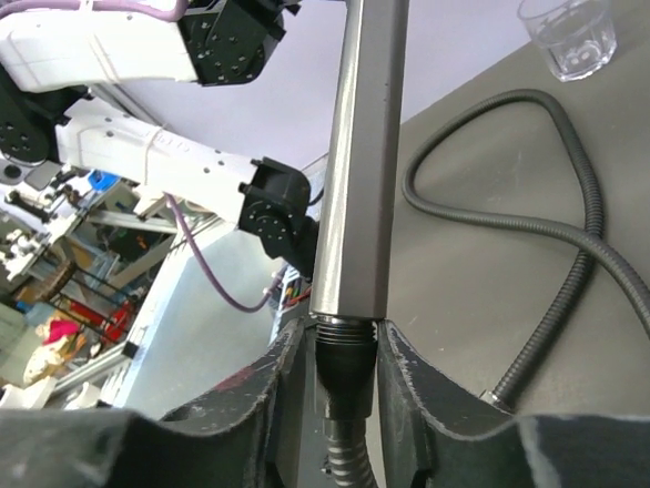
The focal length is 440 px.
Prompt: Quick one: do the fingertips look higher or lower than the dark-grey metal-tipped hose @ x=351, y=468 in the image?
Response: higher

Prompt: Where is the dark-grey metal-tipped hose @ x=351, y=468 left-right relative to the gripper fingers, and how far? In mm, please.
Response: 2 millimetres to the right

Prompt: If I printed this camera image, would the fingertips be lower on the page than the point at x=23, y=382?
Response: no

